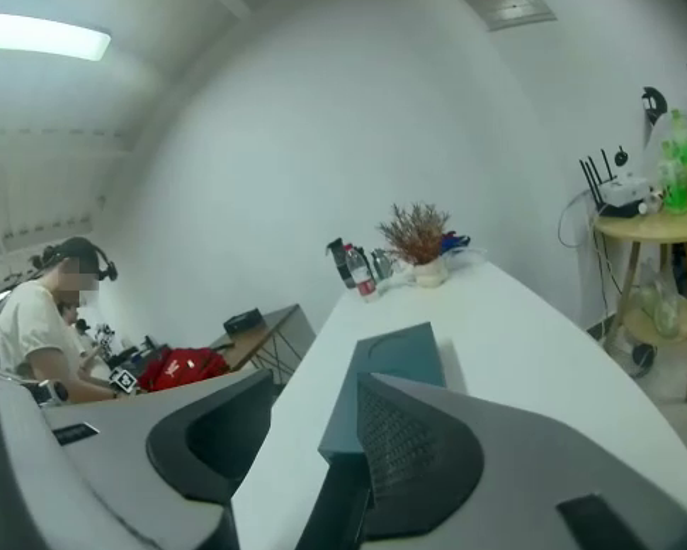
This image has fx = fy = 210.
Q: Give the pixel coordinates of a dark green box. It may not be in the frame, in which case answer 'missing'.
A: (411, 353)
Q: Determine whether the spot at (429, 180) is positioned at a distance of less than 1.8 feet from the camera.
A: No
